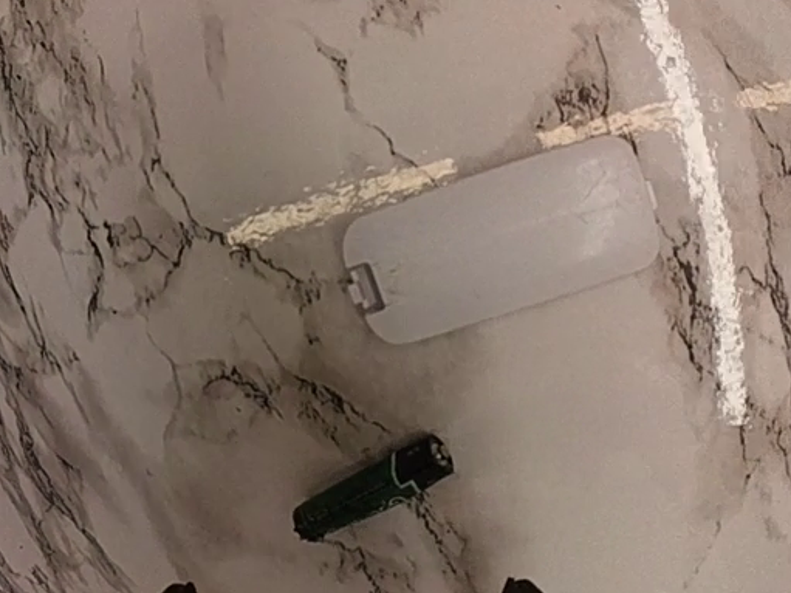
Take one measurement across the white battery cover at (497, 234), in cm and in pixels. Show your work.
Actual size ≈ 2.7 cm
Edge pixels: (478, 174), (521, 308)
Apparent size = √((521 - 478)² + (308 - 174)²) = 141 px
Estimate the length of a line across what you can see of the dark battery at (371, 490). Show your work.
Actual size ≈ 1.1 cm
Edge pixels: (360, 468), (382, 511)
Apparent size = √((382 - 360)² + (511 - 468)²) = 48 px
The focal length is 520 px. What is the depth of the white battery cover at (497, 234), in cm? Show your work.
Depth = focal length · actual size / apparent size = 520 · 2.7 / 141 = 10.0 cm
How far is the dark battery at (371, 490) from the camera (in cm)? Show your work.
Depth = focal length · actual size / apparent size = 520 · 1.1 / 48 = 11.9 cm
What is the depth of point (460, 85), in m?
0.092
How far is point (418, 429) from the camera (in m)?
0.117
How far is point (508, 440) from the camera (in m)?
0.111
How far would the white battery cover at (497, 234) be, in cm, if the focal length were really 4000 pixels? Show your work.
Depth = focal length · actual size / apparent size = 4000 · 2.7 / 141 = 76.6 cm
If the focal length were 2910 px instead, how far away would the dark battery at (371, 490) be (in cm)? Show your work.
Depth = focal length · actual size / apparent size = 2910 · 1.1 / 48 = 66.7 cm
